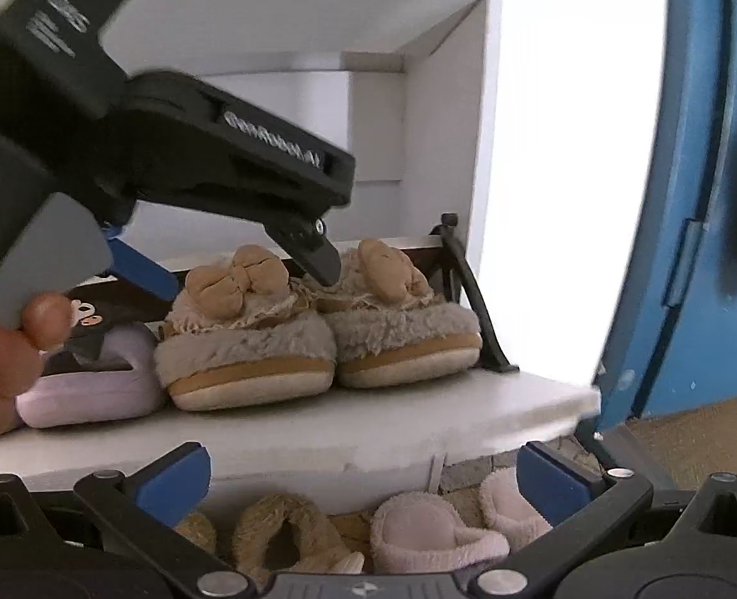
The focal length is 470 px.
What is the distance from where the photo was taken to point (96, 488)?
78 mm

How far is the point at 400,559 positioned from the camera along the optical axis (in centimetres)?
39.6

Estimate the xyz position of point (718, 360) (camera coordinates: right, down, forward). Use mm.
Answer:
(555, 86, 601)

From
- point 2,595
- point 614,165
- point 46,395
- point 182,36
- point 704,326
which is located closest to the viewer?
point 2,595

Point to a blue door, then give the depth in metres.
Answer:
(698, 159), 0.433 metres

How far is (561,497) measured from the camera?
0.100 metres

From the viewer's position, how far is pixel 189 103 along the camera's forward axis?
123mm

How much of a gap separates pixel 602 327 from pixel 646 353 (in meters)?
0.089

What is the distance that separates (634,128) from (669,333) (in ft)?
0.949

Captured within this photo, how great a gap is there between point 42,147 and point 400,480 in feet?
1.520

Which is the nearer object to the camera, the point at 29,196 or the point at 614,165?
the point at 29,196

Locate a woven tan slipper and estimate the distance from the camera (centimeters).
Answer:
(283, 542), 41.1 centimeters

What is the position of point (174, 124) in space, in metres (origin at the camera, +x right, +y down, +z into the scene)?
(-0.055, -0.051, 0.121)

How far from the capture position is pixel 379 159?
1.603 ft

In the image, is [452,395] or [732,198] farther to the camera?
[732,198]

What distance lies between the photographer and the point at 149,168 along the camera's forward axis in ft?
0.451

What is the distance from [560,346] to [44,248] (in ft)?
1.745

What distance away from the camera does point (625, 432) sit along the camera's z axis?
1.813 ft

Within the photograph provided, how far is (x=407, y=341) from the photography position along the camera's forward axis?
0.931ft
